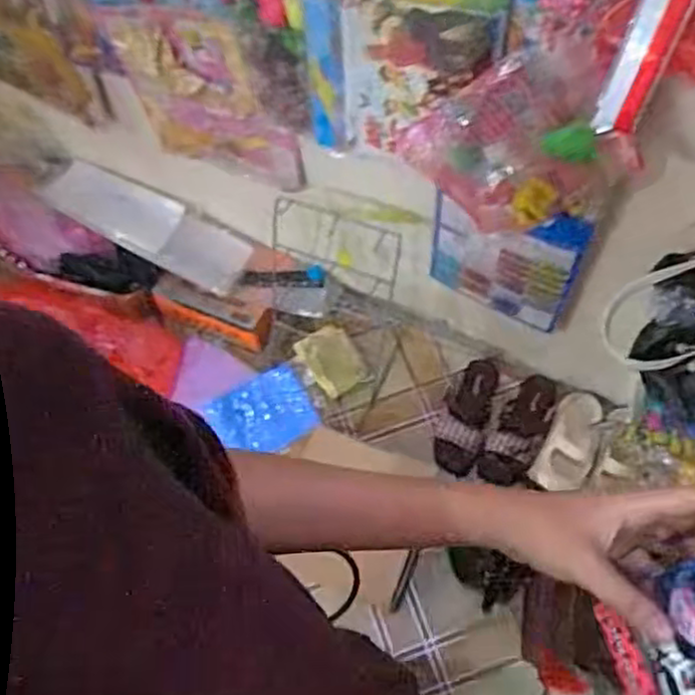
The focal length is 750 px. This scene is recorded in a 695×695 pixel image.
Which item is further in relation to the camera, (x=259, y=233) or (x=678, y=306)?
(x=259, y=233)

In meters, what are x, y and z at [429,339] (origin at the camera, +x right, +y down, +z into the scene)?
(0.181, -0.017, 1.651)

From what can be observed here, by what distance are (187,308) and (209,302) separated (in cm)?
5.6

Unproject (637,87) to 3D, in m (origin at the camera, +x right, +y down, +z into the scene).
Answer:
(0.250, -0.224, 0.642)

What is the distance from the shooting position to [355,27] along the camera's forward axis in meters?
0.917

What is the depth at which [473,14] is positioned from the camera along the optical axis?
0.850 metres

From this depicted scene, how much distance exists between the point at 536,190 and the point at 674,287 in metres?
0.238

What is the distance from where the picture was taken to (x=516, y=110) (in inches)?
35.08

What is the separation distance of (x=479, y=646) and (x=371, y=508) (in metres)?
0.985

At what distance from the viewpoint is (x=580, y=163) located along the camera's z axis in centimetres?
87.6

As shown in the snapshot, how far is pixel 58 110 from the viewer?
1555 millimetres

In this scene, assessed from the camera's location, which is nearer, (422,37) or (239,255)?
(422,37)

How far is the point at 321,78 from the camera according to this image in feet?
3.333

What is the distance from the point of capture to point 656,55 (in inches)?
24.20

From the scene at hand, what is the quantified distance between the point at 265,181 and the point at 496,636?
947mm

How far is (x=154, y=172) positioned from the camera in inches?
62.30

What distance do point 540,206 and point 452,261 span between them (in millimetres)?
390

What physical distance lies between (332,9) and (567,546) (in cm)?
72.2

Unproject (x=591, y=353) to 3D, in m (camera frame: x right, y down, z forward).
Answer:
(0.506, 0.011, 1.547)

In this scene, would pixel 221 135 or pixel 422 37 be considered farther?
pixel 221 135

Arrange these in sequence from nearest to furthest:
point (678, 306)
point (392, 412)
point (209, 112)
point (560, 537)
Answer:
point (560, 537) → point (678, 306) → point (209, 112) → point (392, 412)

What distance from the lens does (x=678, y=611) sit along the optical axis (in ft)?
1.320

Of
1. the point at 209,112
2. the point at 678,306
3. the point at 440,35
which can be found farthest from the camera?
the point at 209,112
